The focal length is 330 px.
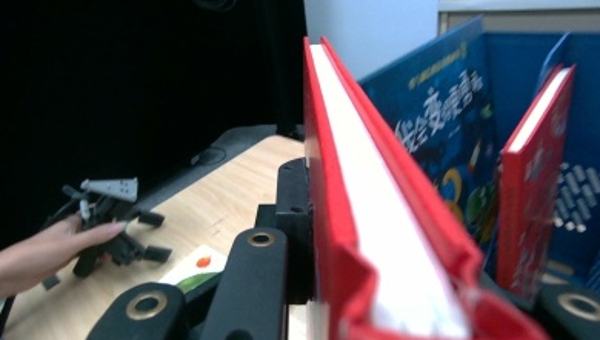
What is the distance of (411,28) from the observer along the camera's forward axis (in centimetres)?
148.2

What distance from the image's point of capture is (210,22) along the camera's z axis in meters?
1.558

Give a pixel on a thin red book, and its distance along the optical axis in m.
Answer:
(534, 182), 0.249 m

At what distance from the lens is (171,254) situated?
53.2 cm

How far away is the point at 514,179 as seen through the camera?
0.215 m

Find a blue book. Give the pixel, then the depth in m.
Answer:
(439,126), 0.306 m

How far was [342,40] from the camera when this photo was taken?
5.730ft

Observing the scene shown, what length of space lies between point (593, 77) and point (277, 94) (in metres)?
1.511

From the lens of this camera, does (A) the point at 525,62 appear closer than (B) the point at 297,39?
Yes

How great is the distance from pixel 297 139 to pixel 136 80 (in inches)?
34.23

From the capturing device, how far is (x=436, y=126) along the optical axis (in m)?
0.302

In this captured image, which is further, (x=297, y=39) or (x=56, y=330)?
(x=297, y=39)

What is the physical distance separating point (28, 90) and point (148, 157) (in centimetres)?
56.4

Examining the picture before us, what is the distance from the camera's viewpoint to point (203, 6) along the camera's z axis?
1.499 metres

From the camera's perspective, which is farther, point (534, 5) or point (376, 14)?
point (376, 14)

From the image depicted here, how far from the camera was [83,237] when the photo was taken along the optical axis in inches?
17.67

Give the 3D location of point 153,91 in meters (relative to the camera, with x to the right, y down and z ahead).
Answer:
(-0.657, -0.351, 1.473)

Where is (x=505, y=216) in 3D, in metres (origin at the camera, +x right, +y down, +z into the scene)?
(0.143, 0.032, 0.233)

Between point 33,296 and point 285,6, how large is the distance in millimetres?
1444
